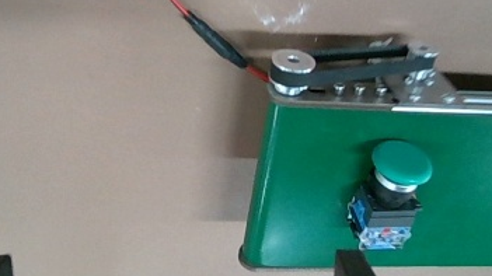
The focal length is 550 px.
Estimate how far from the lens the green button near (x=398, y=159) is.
0.358 m
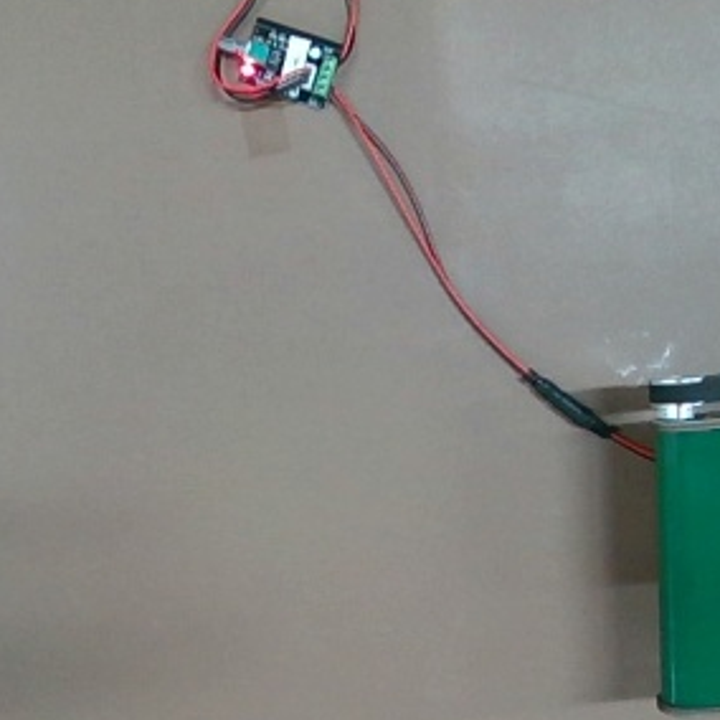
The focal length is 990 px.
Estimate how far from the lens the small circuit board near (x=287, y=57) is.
0.526 m
